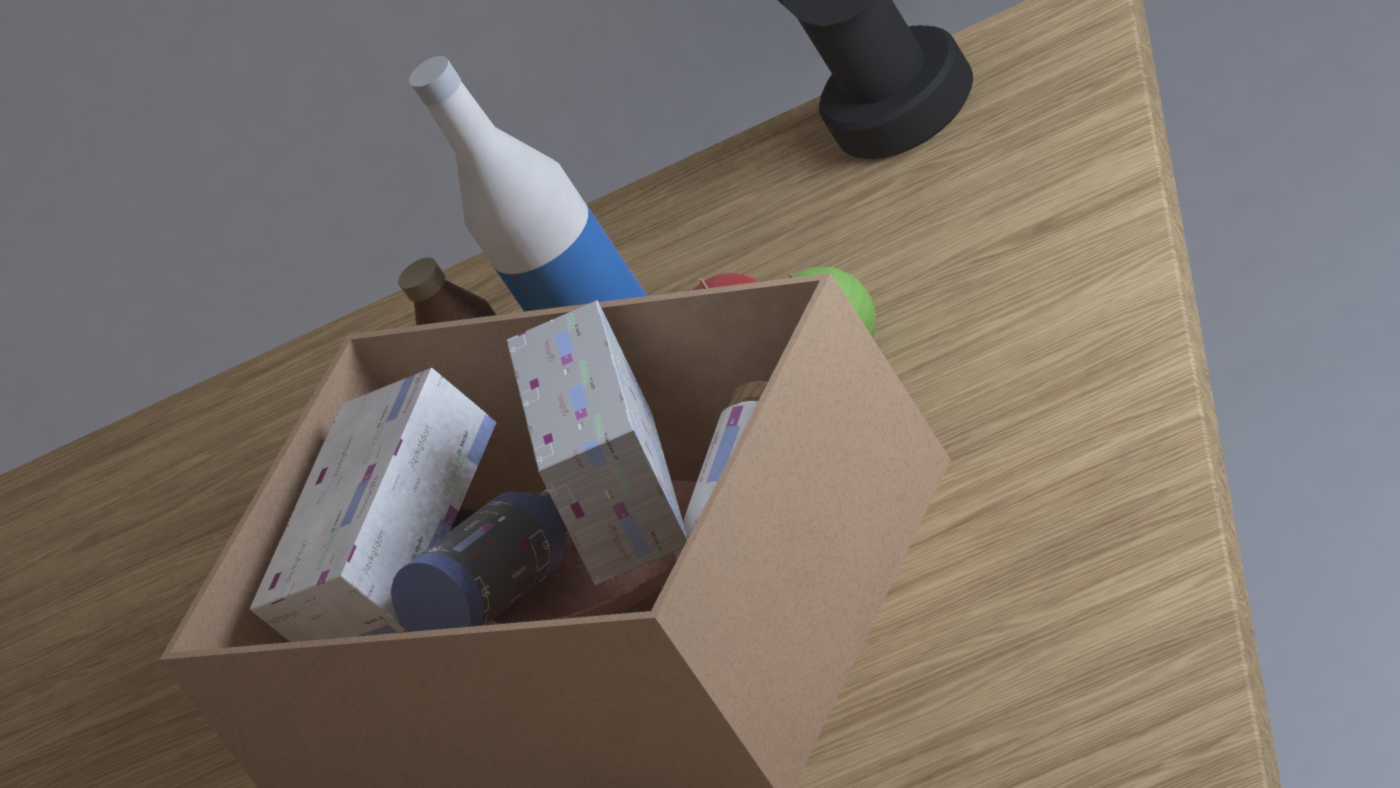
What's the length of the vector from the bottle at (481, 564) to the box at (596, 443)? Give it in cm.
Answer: 14 cm
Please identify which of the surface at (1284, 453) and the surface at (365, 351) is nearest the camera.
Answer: The surface at (365, 351)
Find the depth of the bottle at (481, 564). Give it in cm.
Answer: 363 cm
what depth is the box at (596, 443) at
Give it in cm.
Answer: 354 cm
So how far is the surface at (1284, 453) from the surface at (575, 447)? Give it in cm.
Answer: 143 cm
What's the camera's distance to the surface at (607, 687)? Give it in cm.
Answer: 350 cm
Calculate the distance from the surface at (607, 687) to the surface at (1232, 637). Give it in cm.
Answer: 39 cm
